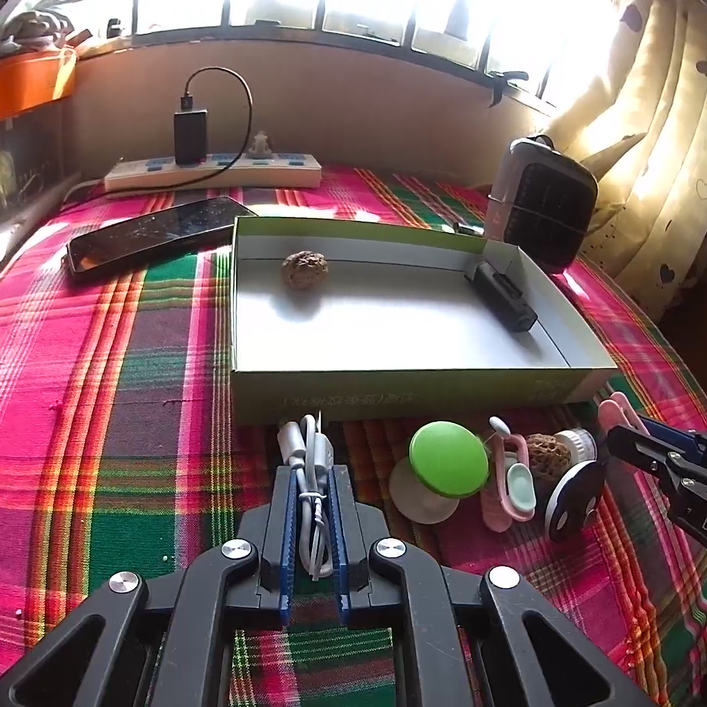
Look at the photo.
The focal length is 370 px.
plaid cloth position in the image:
<42, 426>
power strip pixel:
<270, 176>
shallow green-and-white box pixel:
<428, 389>
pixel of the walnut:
<303, 270>
